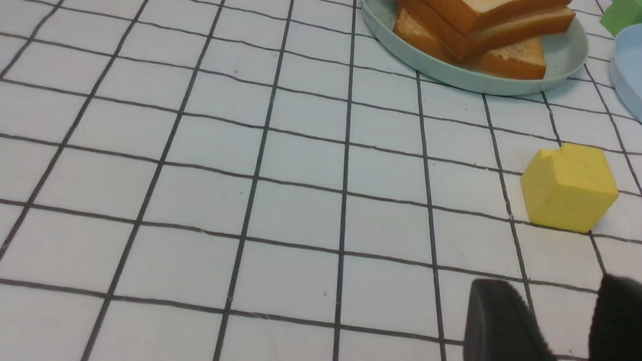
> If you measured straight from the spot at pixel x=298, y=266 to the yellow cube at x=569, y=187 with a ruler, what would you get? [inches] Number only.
5.7
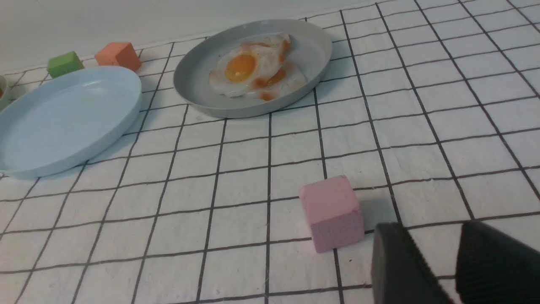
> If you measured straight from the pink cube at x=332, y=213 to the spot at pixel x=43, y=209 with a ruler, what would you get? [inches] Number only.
10.9
